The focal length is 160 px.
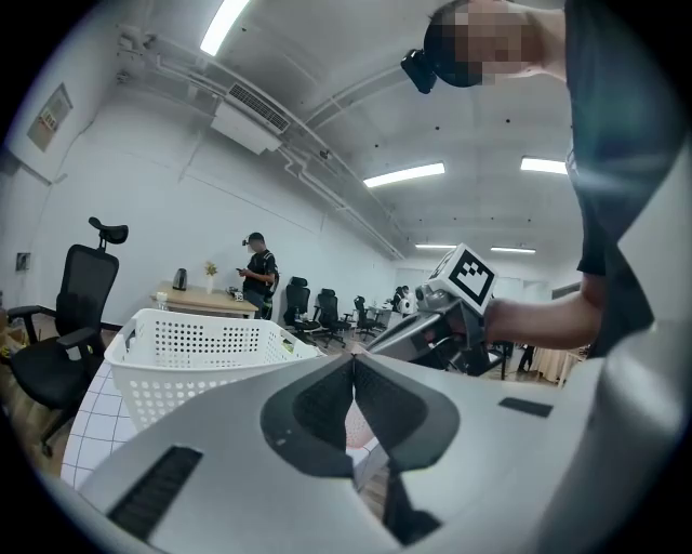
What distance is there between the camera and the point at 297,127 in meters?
1.91

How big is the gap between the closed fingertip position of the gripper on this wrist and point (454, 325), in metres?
0.13

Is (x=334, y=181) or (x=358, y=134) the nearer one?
(x=358, y=134)

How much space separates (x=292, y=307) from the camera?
2.76 metres

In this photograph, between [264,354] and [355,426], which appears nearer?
[355,426]

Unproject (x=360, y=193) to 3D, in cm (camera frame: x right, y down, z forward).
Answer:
(32.2, -211.0, 385.4)

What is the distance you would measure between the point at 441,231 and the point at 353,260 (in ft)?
11.04

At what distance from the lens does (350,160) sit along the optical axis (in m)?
2.92

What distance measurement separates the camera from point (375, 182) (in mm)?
2311

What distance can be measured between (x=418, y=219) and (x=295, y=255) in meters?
3.93

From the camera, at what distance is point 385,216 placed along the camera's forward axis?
15.724 ft

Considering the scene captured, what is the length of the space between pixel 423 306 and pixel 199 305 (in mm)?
1660

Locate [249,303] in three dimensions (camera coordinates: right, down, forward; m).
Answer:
(-1.105, 0.302, 1.661)

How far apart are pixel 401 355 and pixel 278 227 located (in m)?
2.96

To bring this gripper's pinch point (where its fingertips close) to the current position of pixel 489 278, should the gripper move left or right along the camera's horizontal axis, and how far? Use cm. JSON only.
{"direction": "right", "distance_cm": 16.3}

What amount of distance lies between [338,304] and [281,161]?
339.0 centimetres

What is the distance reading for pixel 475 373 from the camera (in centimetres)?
15.7

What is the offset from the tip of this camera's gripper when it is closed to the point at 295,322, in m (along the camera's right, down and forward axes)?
(-0.875, 0.720, 2.488)

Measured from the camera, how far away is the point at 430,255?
558.1 cm

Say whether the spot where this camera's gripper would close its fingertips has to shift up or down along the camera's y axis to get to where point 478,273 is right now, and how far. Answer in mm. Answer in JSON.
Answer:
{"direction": "up", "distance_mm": 57}

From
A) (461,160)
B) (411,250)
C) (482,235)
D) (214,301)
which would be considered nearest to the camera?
(214,301)

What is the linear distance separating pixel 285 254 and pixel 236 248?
2.908ft

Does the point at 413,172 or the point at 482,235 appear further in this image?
the point at 482,235

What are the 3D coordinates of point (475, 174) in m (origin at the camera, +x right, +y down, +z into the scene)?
(2.493, -1.999, 2.410)

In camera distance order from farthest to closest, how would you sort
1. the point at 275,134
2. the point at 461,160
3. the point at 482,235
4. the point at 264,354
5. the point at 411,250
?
the point at 411,250 > the point at 482,235 > the point at 461,160 > the point at 275,134 > the point at 264,354

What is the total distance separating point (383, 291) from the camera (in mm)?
5995

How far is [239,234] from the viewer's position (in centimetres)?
215.5
